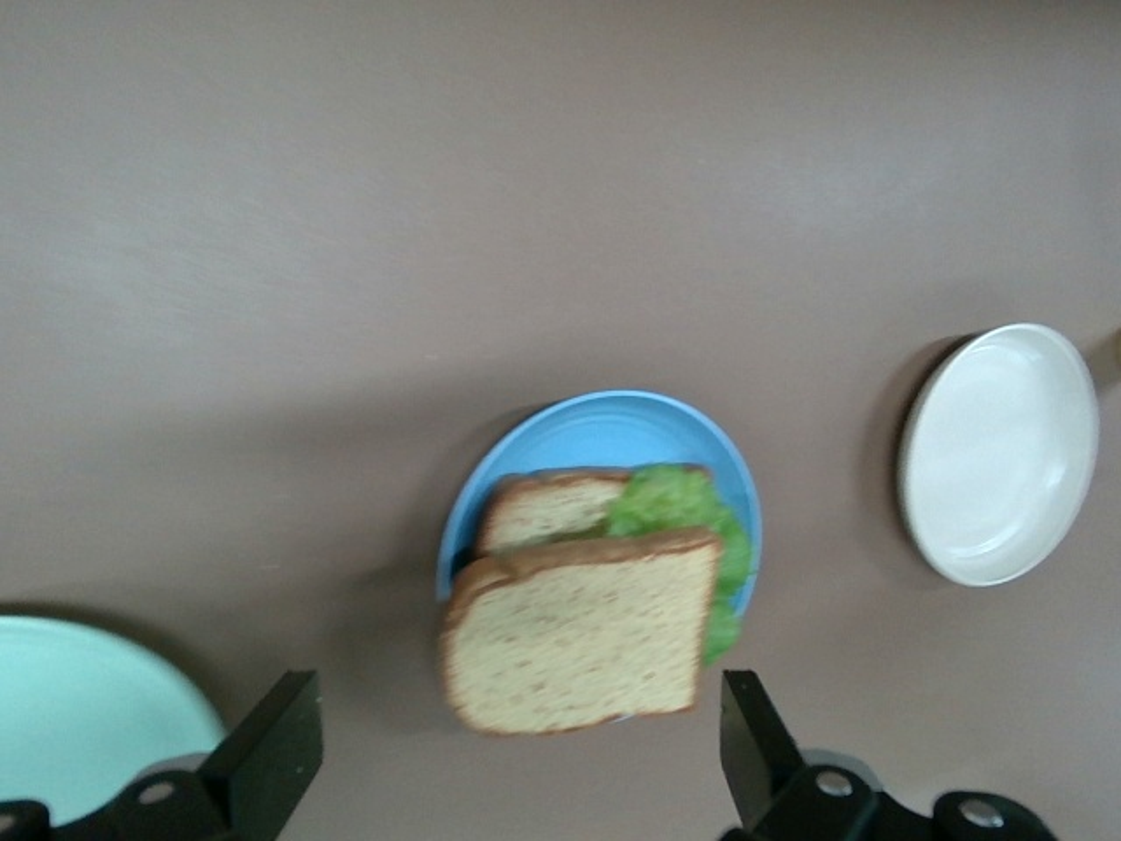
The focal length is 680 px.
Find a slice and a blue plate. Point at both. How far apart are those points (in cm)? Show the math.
Slice: at (573, 635), depth ≈ 35.3 cm
Blue plate: at (601, 428), depth ≈ 39.4 cm
Difference in the image plane ≈ 10.9 cm
Depth difference = 39.4 - 35.3 = 4.1 cm
Distance = sqrt(difference in the image plane^2 + depth difference^2) = sqrt(10.9^2 + 4.1^2) = 11.6 cm
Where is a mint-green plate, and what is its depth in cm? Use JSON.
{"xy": [95, 710], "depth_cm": 31.5}
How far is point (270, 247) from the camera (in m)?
0.33
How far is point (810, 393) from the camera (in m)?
0.46
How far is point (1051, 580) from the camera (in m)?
0.59
